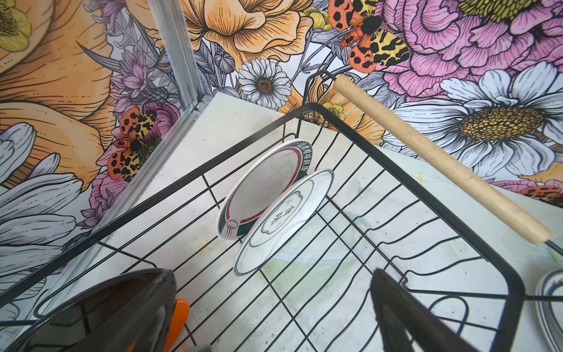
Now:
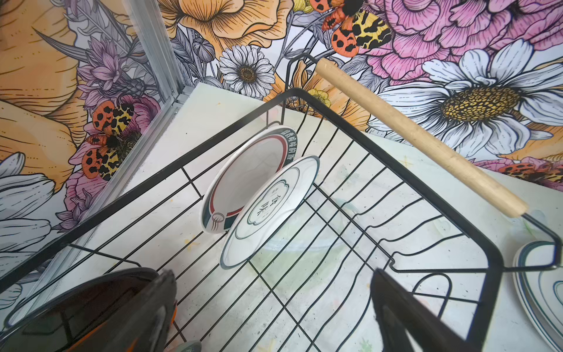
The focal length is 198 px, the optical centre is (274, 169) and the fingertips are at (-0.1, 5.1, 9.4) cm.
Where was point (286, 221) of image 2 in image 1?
[298, 231]
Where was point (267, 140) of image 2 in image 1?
[284, 152]
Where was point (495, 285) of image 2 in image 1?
[516, 314]
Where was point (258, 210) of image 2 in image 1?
[272, 219]
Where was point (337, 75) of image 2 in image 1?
[355, 92]
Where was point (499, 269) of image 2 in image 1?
[520, 296]
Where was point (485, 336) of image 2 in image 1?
out of view
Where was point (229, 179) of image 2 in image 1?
[245, 188]
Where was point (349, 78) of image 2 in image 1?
[367, 95]
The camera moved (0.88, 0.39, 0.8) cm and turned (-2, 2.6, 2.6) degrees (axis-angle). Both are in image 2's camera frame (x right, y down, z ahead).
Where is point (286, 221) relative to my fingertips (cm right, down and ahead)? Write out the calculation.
Same point in image 1: (298, 231)
Lens distortion: small
With the camera's turn undone = (298, 231) rotated by (2, -2.6, -2.6) degrees = (291, 222)
Parallax in x = 291 − 286 = 5 px, too small to triangulate
Depth by eye ≈ 34.9 cm
Right of the camera ≈ 2.2 cm
Down from the camera ≈ 8.5 cm
Offset = (right, down, depth) − fingertips = (2.2, 8.5, 34.9) − (-0.1, 5.1, 9.4) = (2.3, 3.4, 25.5) cm
Is that point where the fingertips would close? no
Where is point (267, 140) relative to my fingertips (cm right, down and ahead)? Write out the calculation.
Same point in image 1: (284, 152)
Lens distortion: small
With the camera's turn undone = (284, 152) rotated by (2, -2.6, -2.6) degrees = (274, 145)
Parallax in x = 274 − 267 = 7 px, too small to triangulate
Depth by eye ≈ 25.8 cm
Right of the camera ≈ -0.9 cm
Down from the camera ≈ -3.5 cm
Offset = (right, down, depth) − fingertips = (-0.9, -3.5, 25.8) − (-0.1, 5.1, 9.4) = (-0.8, -8.6, 16.4) cm
Is that point where the fingertips would close? no
